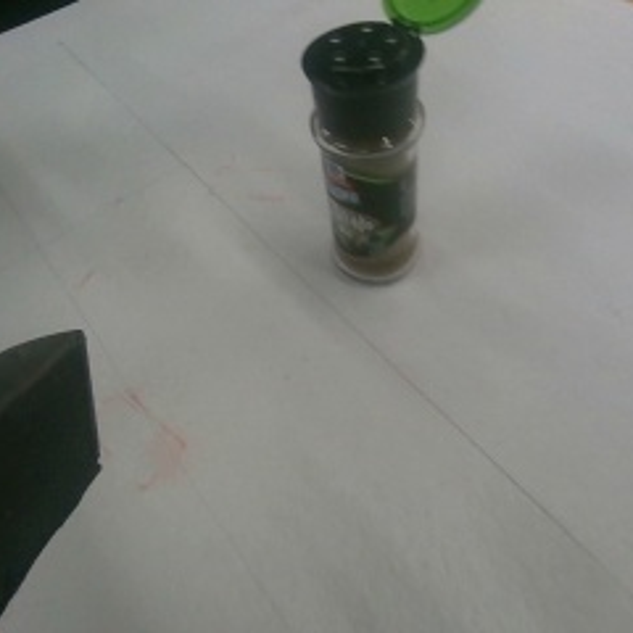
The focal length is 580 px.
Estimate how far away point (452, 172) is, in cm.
30.0
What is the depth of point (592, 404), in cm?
21.9
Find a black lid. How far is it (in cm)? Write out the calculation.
Position in the image: (360, 61)
Edges: (309, 80), (415, 80)
Size in the image = 415 - 309 = 106 px
Physical size ~ 3.4 cm
Distance from the camera = focal length * physical size / size in the image = 580 * 3.4 / 106 = 18.6 cm
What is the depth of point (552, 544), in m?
0.192
